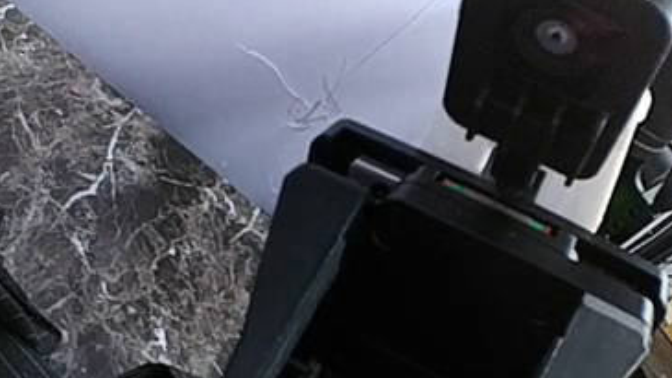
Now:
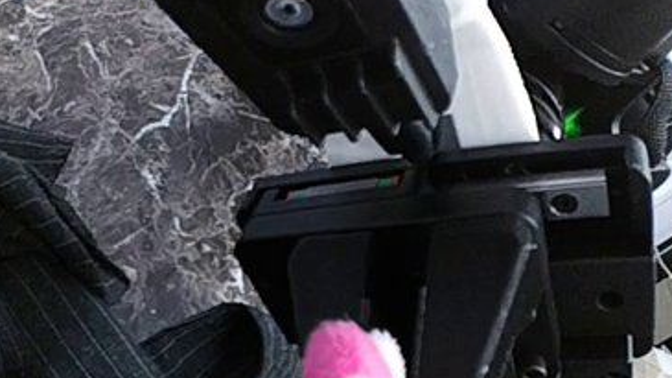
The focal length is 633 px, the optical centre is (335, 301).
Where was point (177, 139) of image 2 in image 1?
[103, 206]
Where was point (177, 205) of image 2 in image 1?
[104, 270]
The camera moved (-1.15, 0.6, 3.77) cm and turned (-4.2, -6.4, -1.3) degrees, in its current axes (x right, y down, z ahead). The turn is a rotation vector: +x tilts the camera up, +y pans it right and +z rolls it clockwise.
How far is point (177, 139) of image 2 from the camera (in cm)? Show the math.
Match in image 1: (103, 206)
Lens distortion: too large to triangulate
Depth by eye ≈ 45.2 cm
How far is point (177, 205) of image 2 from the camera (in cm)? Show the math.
Match in image 1: (104, 270)
Lens distortion: too large to triangulate
Depth by eye ≈ 41.7 cm
